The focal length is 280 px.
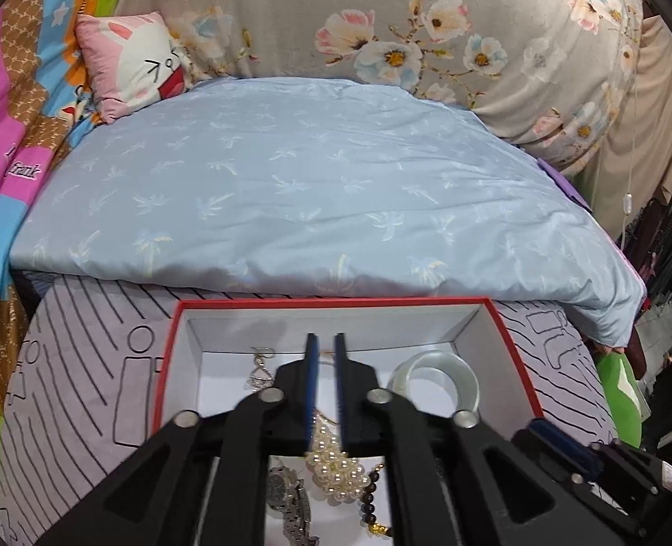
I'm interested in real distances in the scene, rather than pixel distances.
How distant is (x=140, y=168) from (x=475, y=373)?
471 millimetres

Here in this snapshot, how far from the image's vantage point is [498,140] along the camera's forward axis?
0.789 meters

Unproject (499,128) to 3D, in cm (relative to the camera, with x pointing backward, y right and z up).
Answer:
(-82.5, 62.5, 54.0)

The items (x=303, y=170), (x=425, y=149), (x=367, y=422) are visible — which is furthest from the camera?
(x=425, y=149)

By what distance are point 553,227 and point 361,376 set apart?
527 mm

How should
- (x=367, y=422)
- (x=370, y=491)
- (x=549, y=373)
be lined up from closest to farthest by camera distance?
1. (x=367, y=422)
2. (x=370, y=491)
3. (x=549, y=373)

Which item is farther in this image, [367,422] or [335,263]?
[335,263]

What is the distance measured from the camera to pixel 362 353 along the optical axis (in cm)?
22.2

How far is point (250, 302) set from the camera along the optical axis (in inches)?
6.56

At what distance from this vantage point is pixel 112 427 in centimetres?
13.3

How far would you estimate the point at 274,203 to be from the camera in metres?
0.290

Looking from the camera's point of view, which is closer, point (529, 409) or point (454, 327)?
point (529, 409)

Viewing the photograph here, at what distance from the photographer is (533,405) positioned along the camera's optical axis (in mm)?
141

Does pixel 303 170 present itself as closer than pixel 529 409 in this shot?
No

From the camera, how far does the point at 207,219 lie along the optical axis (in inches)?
10.05

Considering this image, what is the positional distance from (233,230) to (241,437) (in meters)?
0.220

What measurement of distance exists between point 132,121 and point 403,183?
1.991ft

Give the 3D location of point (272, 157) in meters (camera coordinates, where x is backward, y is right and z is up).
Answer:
(-0.367, -0.090, 0.164)

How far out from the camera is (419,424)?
2.61 inches

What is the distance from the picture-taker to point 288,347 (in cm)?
20.4

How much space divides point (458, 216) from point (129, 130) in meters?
0.632

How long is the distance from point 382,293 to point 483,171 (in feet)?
1.481

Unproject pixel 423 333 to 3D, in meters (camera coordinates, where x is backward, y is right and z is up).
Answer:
(-0.220, 0.072, -0.050)
